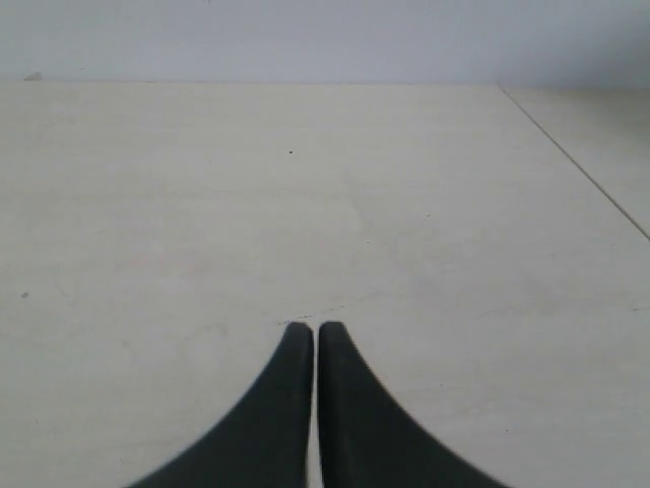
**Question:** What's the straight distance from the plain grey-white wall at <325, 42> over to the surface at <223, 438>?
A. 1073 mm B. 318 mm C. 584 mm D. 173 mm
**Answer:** C. 584 mm

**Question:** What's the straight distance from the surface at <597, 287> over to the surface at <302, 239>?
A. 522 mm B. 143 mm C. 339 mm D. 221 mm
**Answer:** D. 221 mm

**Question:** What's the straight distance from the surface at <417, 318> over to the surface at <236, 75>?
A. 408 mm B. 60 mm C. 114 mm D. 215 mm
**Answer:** A. 408 mm

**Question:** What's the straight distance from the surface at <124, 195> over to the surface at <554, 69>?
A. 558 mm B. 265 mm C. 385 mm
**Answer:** A. 558 mm

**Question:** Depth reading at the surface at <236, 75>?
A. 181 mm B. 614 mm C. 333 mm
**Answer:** B. 614 mm

